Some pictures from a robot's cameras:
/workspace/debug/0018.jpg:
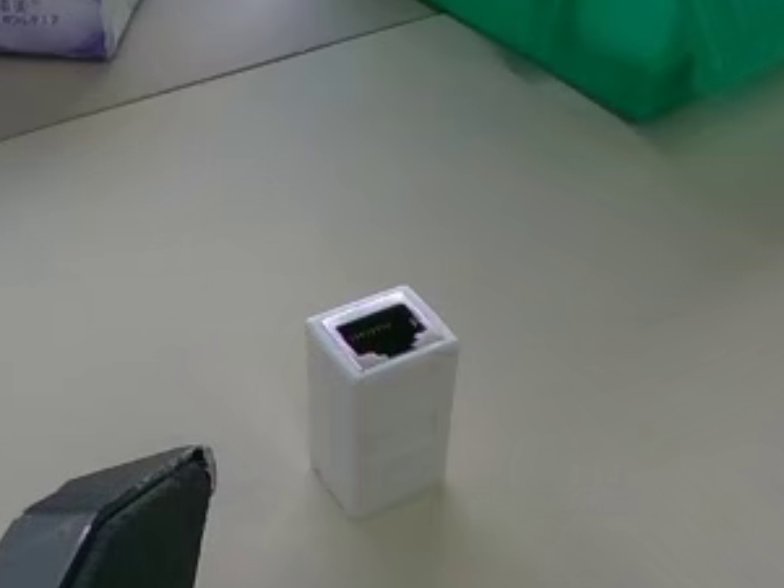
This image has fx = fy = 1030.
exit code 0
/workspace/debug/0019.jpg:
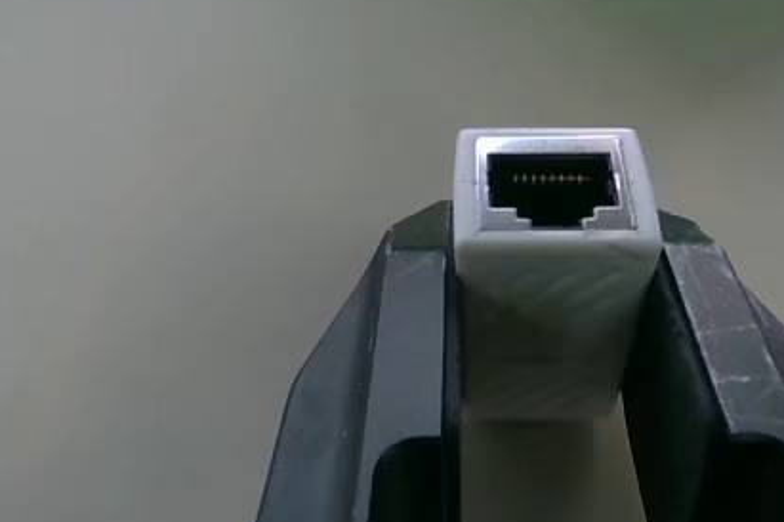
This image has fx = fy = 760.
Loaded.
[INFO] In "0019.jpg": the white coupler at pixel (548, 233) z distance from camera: 7.4 centimetres
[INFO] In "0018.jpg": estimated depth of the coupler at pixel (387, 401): 16.9 centimetres
